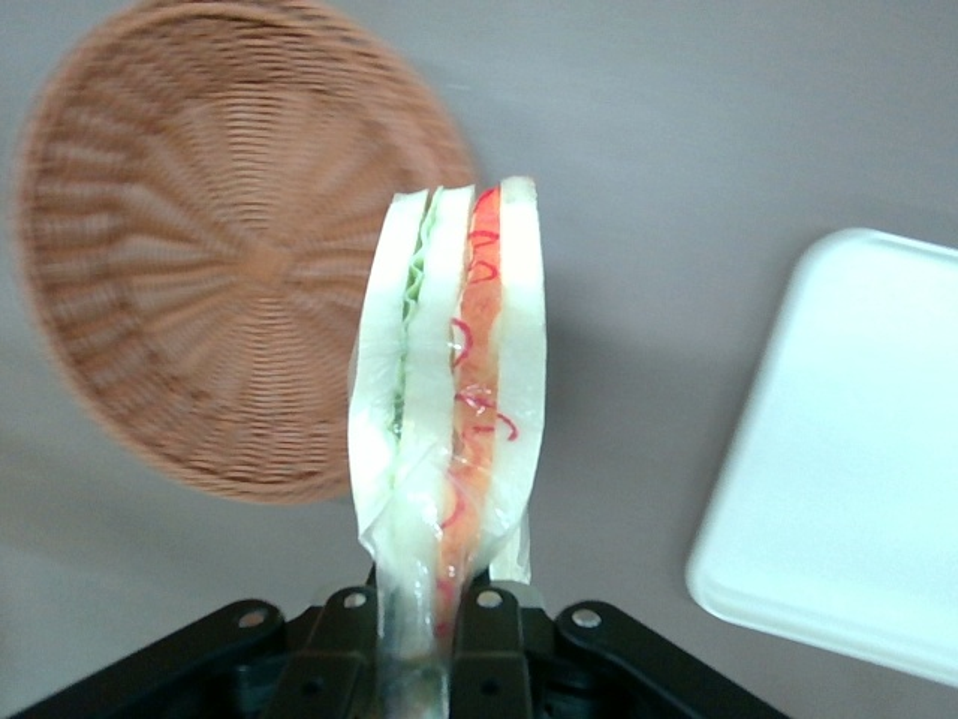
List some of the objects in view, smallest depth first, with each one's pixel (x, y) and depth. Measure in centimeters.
- brown wicker basket: [207, 187]; 36.9 cm
- white plastic tray: [831, 523]; 37.9 cm

